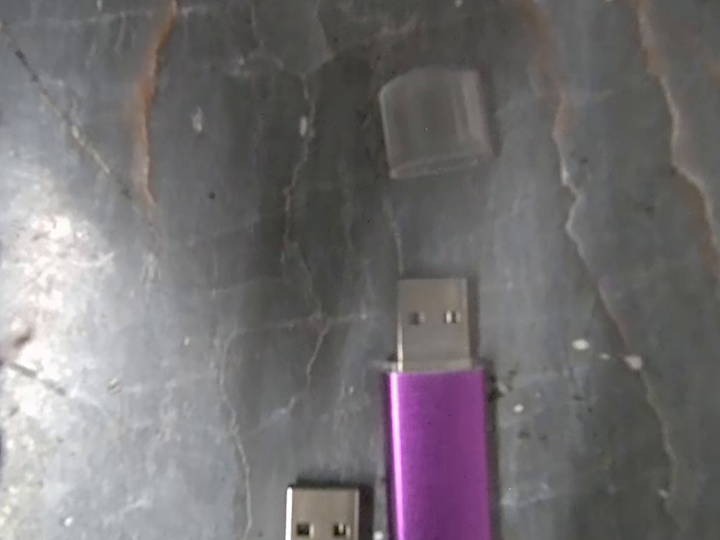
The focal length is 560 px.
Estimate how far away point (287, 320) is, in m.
0.098
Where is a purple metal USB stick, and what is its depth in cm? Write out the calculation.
Location: (439, 513)
Edge pixels: (389, 427), (485, 423)
Apparent span = √((485 − 389)² + (427 − 423)²) = 96 px
Actual span ≈ 1.6 cm
Depth = focal length × actual span ÷ apparent span = 560 × 1.6 ÷ 96 = 9.3 cm
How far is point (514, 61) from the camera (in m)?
0.099
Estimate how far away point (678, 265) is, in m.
0.099
